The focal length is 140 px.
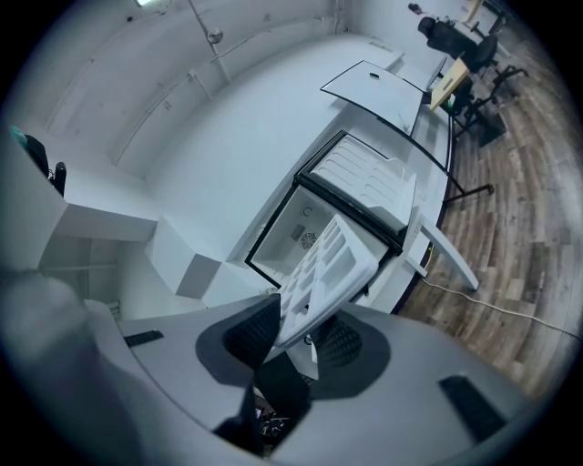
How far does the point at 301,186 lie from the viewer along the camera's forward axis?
19.40 inches

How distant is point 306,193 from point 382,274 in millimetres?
423

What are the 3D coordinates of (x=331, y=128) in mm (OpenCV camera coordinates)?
(340, -910, 1033)

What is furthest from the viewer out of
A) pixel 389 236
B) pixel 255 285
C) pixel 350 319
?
pixel 255 285

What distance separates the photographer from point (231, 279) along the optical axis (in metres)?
0.892

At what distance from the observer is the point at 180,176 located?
1.055 metres

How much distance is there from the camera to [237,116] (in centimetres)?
106.8

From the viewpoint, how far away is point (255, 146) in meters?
1.015

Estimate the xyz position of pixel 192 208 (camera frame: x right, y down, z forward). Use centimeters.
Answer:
(-84.2, -18.7, 100.3)

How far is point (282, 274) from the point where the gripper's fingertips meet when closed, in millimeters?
531

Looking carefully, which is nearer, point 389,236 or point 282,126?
point 389,236

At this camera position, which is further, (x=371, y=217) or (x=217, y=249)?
(x=217, y=249)

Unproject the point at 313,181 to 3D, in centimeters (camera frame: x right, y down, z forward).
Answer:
(7.0, -16.6, 44.2)

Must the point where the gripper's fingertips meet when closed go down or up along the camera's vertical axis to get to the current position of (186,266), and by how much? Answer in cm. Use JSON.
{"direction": "down", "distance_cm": 18.4}

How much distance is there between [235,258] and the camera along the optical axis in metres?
1.068

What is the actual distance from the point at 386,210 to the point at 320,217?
347 millimetres

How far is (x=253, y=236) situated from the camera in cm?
106.4

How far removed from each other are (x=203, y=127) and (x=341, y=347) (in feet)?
5.996

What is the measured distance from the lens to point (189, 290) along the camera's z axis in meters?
0.825

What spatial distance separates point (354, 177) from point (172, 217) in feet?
4.379

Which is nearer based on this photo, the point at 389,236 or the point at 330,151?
the point at 389,236

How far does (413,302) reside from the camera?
0.848m

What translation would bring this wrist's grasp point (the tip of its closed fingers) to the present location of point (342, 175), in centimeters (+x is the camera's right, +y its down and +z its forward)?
(18.4, -25.4, 35.3)

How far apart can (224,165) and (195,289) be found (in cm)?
101.5

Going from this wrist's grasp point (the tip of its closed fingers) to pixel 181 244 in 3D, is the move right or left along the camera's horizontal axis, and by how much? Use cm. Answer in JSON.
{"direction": "left", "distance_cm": 75.6}

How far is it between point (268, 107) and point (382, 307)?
2.079 meters

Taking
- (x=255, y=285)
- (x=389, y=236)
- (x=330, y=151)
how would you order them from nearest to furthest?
(x=389, y=236) < (x=330, y=151) < (x=255, y=285)
